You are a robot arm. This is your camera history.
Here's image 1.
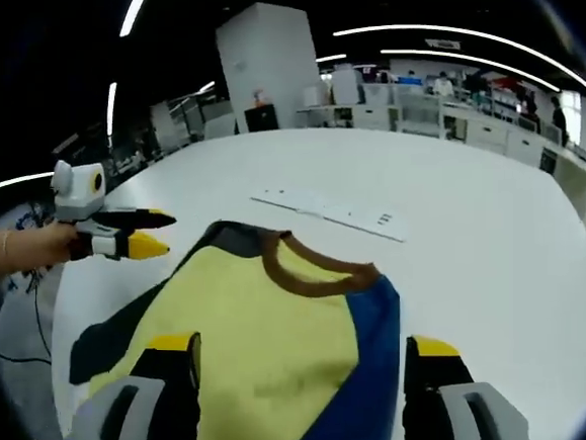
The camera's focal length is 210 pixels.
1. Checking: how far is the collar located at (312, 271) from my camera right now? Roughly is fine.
It's about 22 cm away.
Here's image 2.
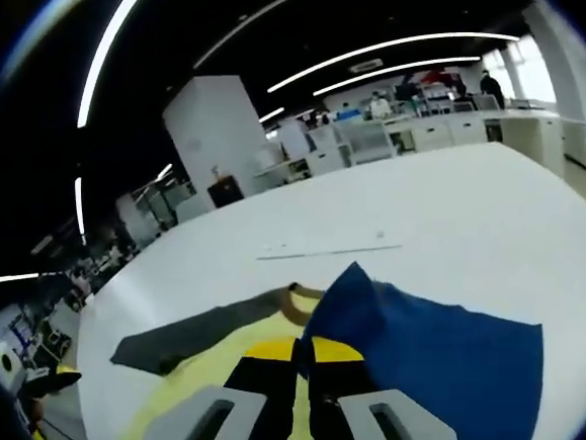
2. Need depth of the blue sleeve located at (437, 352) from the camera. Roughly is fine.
Somewhere near 13 cm.
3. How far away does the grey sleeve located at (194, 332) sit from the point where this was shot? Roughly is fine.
Looks like 29 cm.
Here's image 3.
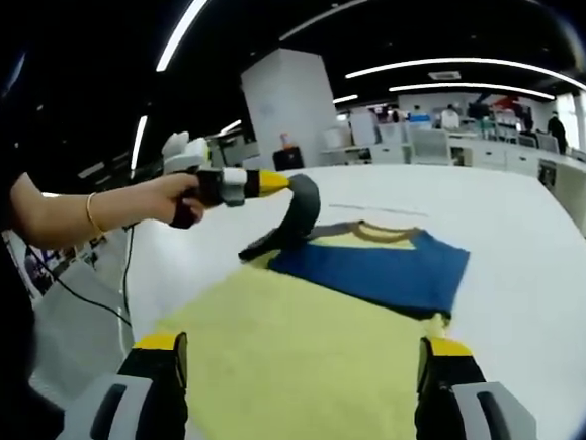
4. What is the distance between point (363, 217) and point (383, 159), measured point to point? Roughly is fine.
Approximately 208 cm.
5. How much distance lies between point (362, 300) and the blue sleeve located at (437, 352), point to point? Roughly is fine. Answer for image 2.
Somewhere around 9 cm.
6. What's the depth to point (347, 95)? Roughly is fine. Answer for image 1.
Roughly 199 cm from the viewpoint.
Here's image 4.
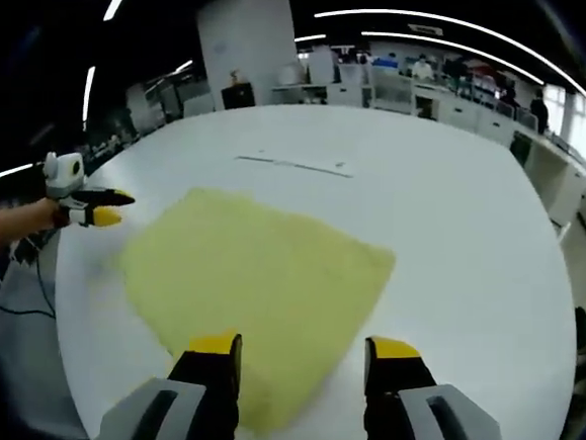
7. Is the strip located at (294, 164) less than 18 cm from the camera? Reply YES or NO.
NO
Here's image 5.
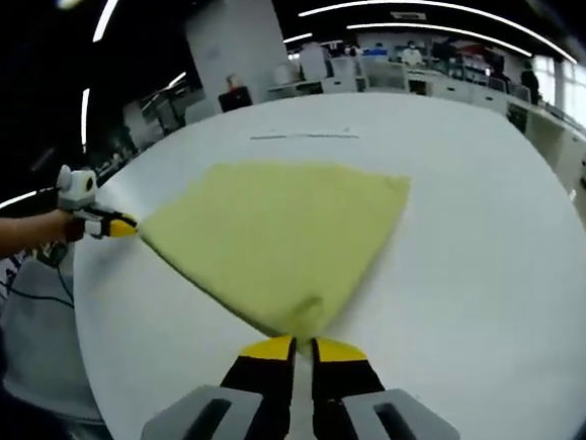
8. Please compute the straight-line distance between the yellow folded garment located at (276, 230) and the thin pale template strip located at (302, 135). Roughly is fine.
About 31 cm apart.
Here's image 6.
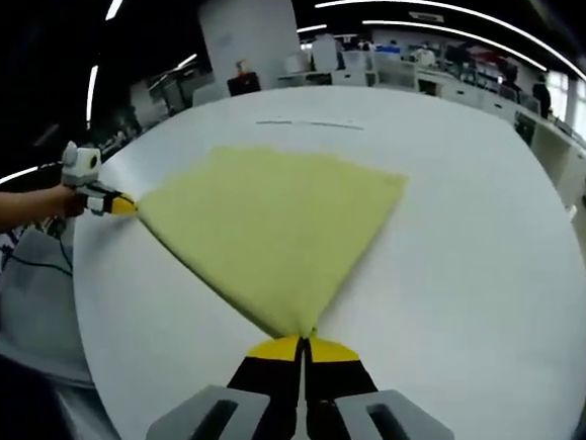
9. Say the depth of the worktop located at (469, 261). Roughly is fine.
14 cm or so.
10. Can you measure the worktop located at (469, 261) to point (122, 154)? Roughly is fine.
Roughly 154 cm in a straight line.
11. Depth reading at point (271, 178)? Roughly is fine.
The depth is 27 cm.
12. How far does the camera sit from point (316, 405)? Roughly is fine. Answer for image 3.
Depth: 13 cm.
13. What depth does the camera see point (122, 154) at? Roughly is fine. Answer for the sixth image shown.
The camera is 98 cm from point (122, 154).
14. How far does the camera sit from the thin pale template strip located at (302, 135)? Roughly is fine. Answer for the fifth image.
It's roughly 45 cm from the lens.
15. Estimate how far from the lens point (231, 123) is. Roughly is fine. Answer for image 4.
That's 84 cm.
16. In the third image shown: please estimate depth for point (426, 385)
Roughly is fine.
6 cm or so.
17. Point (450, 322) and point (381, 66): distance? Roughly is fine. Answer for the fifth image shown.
My estimate is 230 cm.
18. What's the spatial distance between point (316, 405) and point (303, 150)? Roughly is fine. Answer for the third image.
Straight line: 312 cm.
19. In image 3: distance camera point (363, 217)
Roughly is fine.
About 48 cm.
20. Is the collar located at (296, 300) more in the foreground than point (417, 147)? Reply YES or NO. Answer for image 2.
YES
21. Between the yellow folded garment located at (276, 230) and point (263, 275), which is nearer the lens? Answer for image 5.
It looks like point (263, 275) is nearer.
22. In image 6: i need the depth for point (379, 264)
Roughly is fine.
Close to 16 cm.
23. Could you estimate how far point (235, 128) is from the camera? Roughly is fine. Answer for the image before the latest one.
Somewhere near 73 cm.
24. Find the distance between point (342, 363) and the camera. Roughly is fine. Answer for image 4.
Point (342, 363) sits about 14 cm away.
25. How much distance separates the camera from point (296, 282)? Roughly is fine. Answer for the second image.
Approximately 31 cm.
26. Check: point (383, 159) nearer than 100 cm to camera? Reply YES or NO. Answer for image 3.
NO
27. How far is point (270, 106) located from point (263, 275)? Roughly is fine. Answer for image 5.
They're about 98 cm apart.
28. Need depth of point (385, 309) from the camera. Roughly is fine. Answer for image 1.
Maybe 16 cm.
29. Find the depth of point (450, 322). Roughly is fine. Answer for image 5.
About 11 cm.
